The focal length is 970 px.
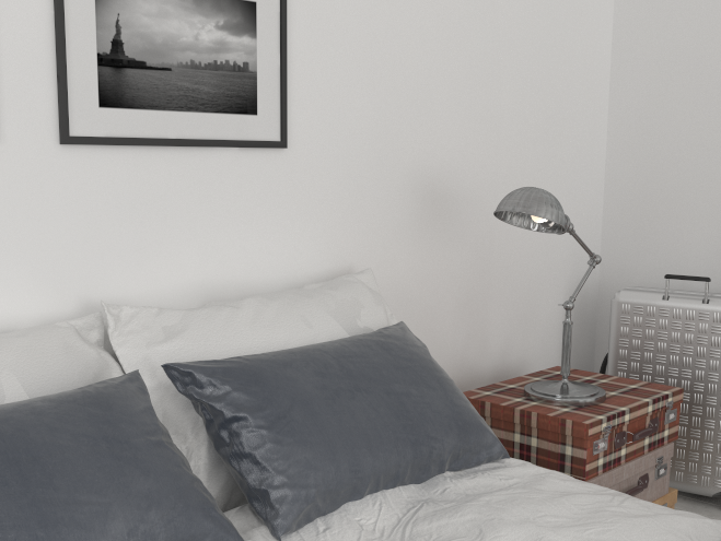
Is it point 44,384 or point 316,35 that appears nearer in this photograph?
point 44,384

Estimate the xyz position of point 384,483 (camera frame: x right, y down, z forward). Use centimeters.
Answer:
(6, 50, 225)

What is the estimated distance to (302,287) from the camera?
9.28ft

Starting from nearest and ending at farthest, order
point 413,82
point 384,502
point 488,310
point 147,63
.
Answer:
point 384,502 → point 147,63 → point 413,82 → point 488,310

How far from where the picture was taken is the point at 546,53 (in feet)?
12.5

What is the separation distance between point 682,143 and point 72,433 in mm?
2960

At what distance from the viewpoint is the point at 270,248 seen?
2848 mm

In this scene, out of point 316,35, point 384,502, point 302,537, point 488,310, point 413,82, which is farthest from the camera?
point 488,310

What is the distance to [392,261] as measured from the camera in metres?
3.25

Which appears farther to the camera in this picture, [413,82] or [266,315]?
[413,82]

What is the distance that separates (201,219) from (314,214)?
0.43 meters

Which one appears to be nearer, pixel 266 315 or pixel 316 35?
pixel 266 315

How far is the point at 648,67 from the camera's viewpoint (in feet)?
13.3

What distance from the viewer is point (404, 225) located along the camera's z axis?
3.28 metres

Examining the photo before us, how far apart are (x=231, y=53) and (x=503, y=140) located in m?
1.32

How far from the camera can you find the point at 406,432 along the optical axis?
7.56ft

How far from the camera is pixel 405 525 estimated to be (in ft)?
6.91

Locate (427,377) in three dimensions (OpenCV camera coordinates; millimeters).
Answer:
(173, 278, 2499)

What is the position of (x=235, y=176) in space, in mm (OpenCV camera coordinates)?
(-348, -261, 2732)

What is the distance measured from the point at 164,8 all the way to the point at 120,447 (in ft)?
3.95

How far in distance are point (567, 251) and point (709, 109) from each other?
0.79 metres

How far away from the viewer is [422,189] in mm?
3334

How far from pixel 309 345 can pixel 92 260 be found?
0.58 meters
